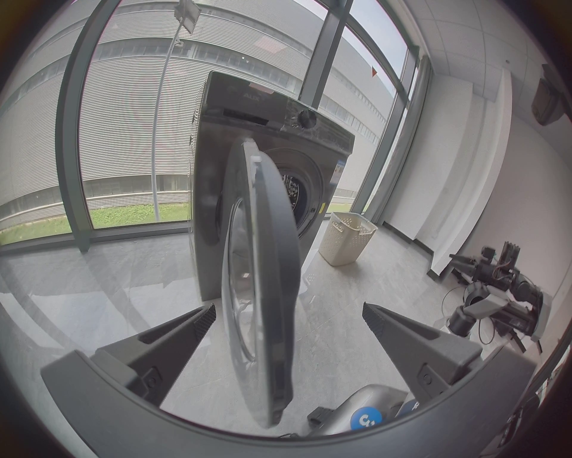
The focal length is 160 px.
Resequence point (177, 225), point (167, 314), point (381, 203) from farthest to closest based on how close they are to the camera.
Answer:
point (381, 203), point (177, 225), point (167, 314)

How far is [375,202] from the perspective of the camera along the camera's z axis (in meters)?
2.15

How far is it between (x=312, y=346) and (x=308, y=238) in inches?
20.52

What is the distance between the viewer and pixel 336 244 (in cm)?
107.2

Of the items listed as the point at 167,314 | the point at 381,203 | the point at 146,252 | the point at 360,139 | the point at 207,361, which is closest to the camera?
the point at 207,361

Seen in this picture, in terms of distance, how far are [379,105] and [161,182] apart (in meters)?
2.29

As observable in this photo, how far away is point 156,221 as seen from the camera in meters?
0.88

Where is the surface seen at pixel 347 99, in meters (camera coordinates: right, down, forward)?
(0.562, -1.172, 1.094)

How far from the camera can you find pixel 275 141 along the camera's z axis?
1.334 feet

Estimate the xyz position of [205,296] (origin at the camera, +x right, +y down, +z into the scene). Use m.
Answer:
(-0.354, 0.301, 0.609)

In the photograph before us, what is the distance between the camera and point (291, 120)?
0.39m

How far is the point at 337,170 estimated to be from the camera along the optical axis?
621mm

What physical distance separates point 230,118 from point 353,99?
1.48m

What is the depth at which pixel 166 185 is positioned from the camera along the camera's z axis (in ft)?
2.68

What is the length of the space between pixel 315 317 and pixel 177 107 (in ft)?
4.50

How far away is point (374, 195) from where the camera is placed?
6.947 feet

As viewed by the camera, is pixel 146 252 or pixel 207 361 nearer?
pixel 207 361

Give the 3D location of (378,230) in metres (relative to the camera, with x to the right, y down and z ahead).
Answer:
(1.430, 0.028, 2.161)

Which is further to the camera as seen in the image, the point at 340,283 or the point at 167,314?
the point at 340,283

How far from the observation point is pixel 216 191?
402mm

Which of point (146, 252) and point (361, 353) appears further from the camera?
point (146, 252)

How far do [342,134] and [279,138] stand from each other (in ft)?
0.94

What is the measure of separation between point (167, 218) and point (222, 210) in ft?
2.69
